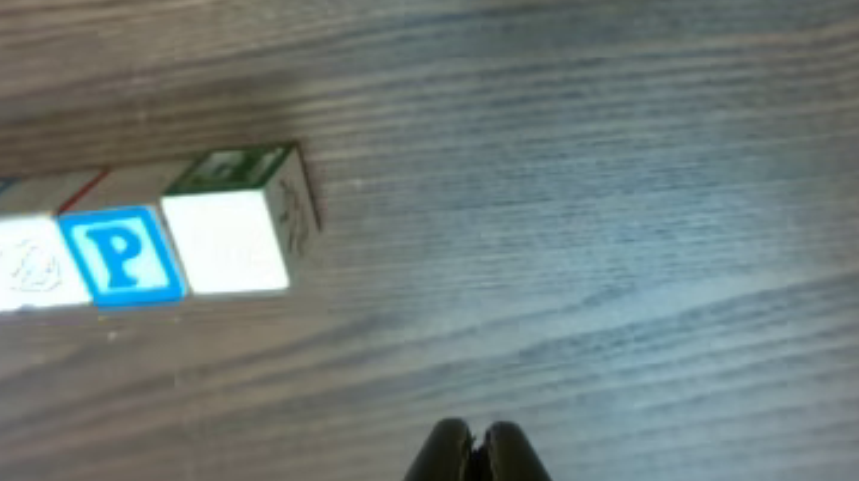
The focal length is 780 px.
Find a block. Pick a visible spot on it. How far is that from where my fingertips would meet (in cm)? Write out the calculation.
Where the fingertips would meet: at (472, 463), depth: about 9.5 cm
Block: at (238, 206), depth: about 20.0 cm
Forward = object depth - fingertip depth = 20.0 - 9.5 = 10.5 cm
Right of the fingertips: about -6.1 cm
Down from the fingertips: about -2.7 cm
Total distance = sqrt(forward^2 + right^2 + down^2) = sqrt(10.5^2 + (-6.1)^2 + (-2.7)^2) = 12.4 cm
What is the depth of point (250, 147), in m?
0.23
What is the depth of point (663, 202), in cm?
21.8
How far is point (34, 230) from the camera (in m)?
0.21
